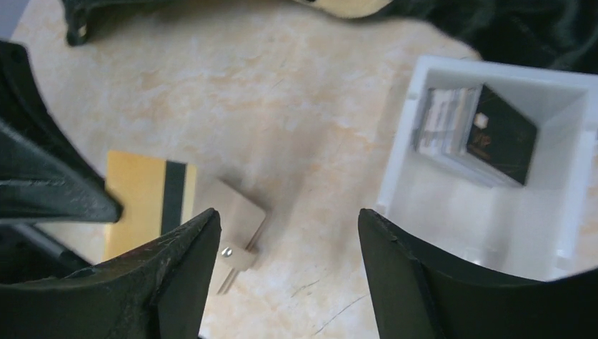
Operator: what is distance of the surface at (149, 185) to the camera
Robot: Looks like 18.5 centimeters.
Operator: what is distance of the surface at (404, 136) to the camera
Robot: Looks like 22.7 centimeters.
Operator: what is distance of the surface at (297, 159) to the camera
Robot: Looks like 33.1 centimeters.
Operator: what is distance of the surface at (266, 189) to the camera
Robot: Looks like 33.5 centimeters.
